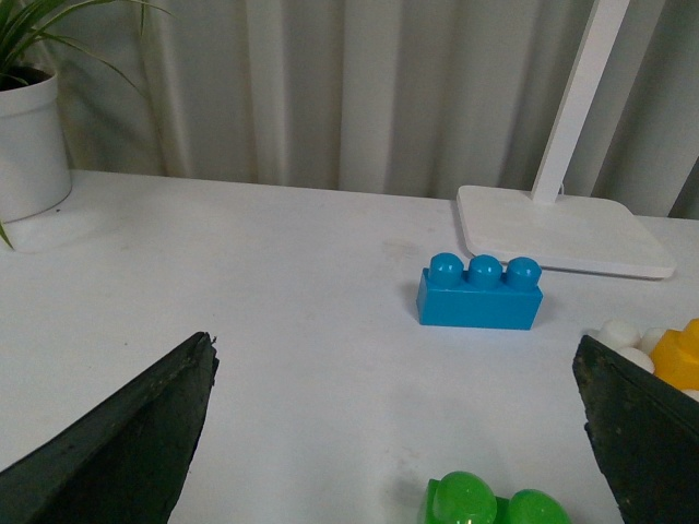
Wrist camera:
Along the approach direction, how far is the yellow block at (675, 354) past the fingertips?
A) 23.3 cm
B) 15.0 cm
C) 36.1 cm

B

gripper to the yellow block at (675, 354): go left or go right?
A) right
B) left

A

